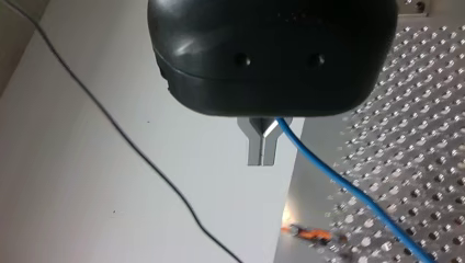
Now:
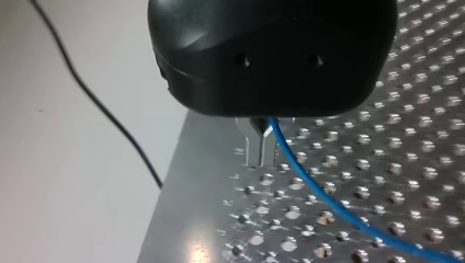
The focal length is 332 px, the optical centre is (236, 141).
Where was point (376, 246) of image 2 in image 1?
out of view
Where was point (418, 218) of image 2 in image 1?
out of view
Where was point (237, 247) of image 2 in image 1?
out of view
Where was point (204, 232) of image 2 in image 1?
out of view
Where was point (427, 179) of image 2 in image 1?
out of view
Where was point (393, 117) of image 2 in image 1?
out of view
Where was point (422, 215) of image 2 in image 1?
out of view
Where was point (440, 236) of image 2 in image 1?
out of view
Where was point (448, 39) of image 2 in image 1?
out of view
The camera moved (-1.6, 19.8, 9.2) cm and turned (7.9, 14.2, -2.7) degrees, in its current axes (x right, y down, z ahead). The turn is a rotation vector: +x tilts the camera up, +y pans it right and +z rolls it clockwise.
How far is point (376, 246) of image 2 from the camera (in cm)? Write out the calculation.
Match in image 1: out of view, so can't triangulate
Estimated depth ≈ 19.7 cm
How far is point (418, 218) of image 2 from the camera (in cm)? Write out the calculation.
Match in image 1: out of view, so can't triangulate
Estimated depth ≈ 20.0 cm
